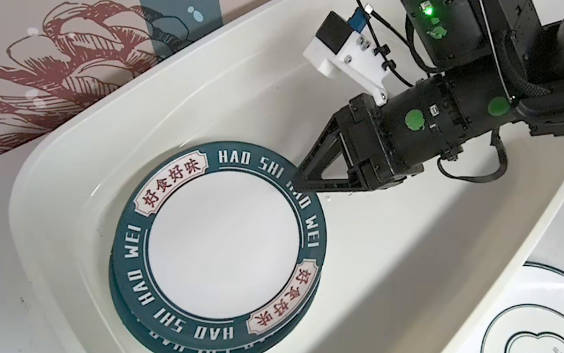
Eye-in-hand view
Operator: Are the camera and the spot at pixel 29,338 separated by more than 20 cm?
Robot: yes
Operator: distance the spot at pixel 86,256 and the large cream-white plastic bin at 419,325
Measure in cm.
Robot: about 29.4 cm
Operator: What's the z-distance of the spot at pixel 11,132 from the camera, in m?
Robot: about 0.486 m
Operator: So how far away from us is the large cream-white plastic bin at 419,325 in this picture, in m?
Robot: about 0.397 m
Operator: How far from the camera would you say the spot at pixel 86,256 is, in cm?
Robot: about 41.2 cm
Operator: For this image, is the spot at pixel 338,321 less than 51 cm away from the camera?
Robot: yes
